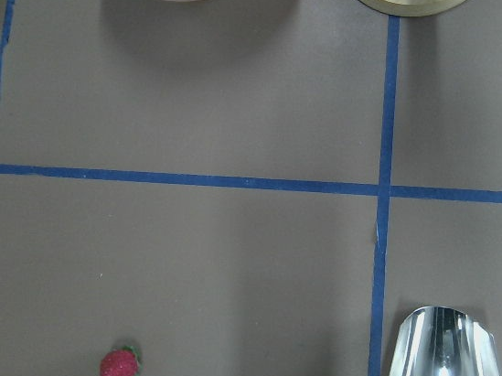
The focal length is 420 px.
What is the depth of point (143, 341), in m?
0.39
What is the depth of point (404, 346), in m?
0.34
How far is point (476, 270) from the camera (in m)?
0.35
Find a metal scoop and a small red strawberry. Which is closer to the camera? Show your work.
Metal scoop: at (443, 362), depth ≈ 33.2 cm
Small red strawberry: at (121, 365), depth ≈ 36.6 cm
Depths: 33.2 < 36.6
Closer: metal scoop
